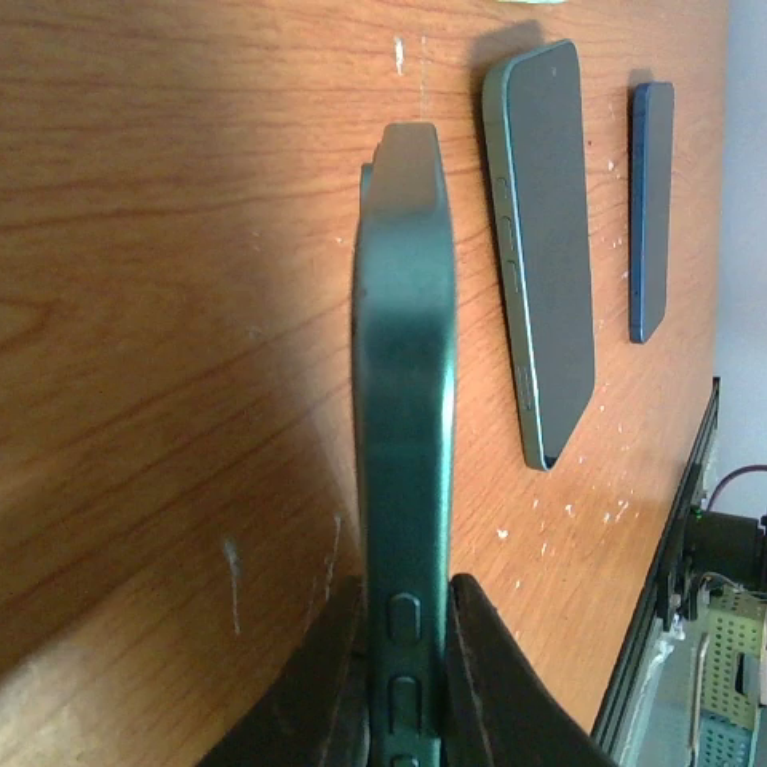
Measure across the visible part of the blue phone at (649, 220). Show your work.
True size ≈ 14.4 cm
Endpoints: (645, 341), (654, 84)
Apparent size = sqrt((654 - 645)^2 + (341 - 84)^2) = 257 px
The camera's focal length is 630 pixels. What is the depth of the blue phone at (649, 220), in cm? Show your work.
Distance = focal length * true size / apparent size = 630 * 14.4 / 257 = 35.3 cm
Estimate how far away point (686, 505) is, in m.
0.603
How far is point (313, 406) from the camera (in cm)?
13.1
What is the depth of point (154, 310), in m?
0.097
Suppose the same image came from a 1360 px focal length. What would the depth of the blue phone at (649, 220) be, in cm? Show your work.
Distance = focal length * true size / apparent size = 1360 * 14.4 / 257 = 76.2 cm
